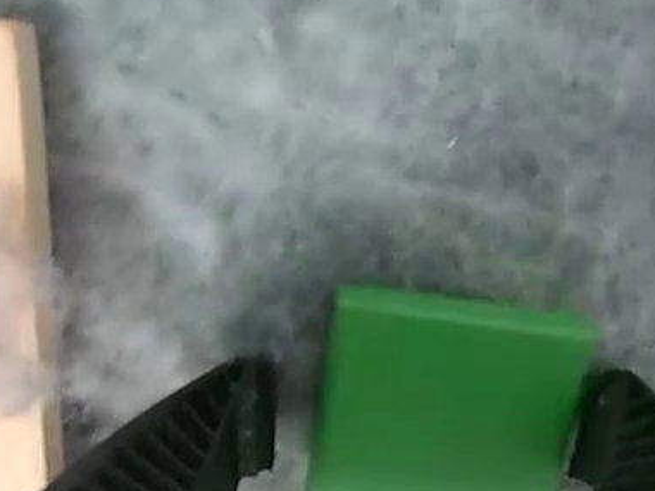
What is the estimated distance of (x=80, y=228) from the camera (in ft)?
0.38

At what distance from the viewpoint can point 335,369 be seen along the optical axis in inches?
4.51

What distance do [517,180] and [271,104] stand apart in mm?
38

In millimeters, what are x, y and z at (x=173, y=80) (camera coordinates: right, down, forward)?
(-22, -24, 112)

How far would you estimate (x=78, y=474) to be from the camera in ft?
0.31

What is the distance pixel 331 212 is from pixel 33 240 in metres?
0.04

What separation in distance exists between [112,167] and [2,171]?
0.01 metres

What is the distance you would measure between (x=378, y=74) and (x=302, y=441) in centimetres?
5.9

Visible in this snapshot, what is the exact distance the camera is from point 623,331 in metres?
0.12

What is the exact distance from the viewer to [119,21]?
10.9 centimetres

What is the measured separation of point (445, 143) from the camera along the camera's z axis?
0.12 meters

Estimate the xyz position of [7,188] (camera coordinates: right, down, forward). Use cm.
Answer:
(-4.4, -0.8, 10.7)

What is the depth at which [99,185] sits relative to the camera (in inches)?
4.52

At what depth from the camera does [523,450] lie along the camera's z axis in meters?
0.12

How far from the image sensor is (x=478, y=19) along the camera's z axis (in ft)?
0.36

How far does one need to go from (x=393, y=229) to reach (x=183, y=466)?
46mm

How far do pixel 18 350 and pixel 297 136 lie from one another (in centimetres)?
5.1

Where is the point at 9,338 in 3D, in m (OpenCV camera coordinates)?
(-0.046, 0.013, 0.112)
